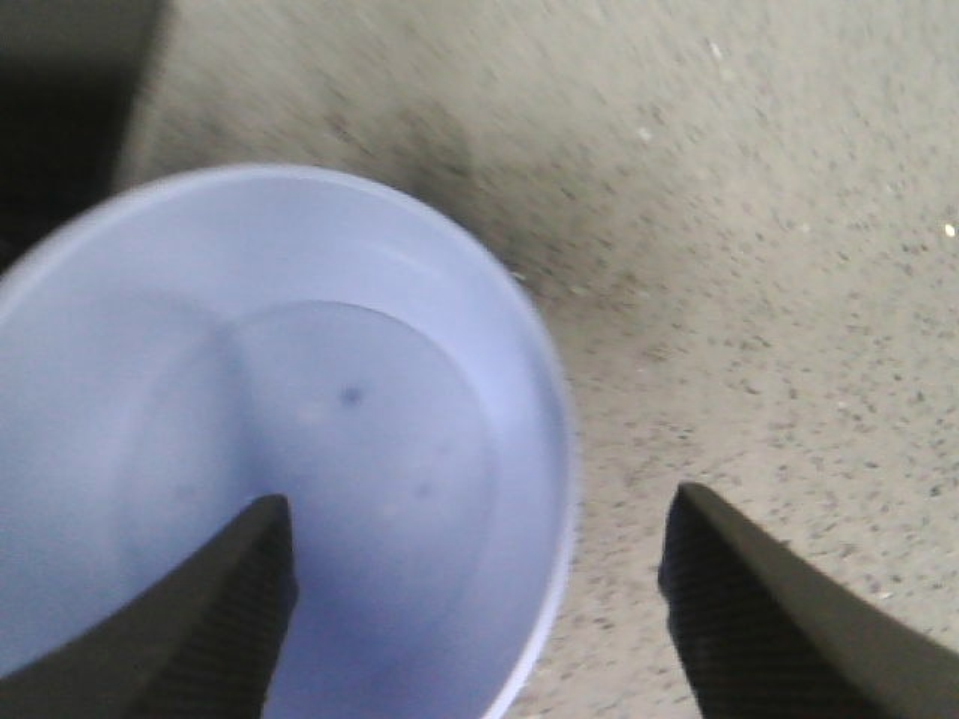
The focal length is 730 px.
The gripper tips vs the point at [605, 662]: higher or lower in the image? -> Higher.
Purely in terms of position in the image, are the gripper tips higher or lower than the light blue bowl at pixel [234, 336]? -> Lower.
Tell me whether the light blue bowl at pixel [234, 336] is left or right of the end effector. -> Left.
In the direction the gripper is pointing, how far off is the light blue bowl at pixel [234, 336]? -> 11.2 centimeters.
